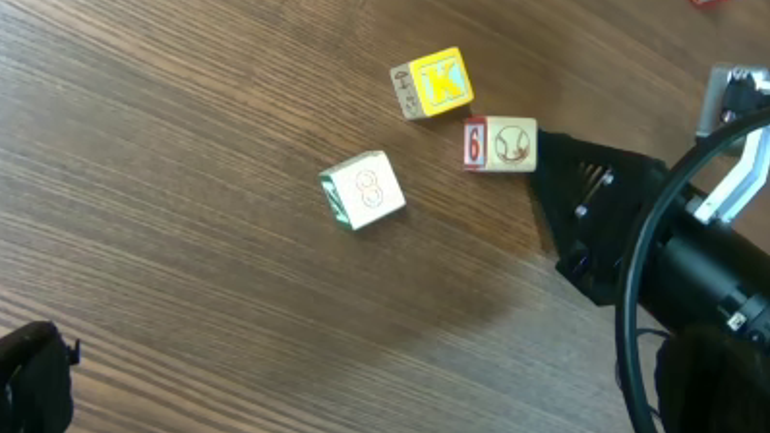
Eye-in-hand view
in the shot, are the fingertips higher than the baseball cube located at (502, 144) Nope.
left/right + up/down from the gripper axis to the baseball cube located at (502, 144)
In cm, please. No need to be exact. 7 centimetres to the right / 8 centimetres down.
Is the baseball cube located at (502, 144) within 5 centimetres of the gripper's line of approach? Nope.
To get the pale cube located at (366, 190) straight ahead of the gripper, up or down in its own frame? Down.
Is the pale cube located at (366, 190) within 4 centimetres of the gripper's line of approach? Nope.
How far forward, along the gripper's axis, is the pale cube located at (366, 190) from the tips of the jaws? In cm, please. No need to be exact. Approximately 19 centimetres.
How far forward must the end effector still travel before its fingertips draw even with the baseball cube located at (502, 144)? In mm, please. Approximately 227 millimetres.
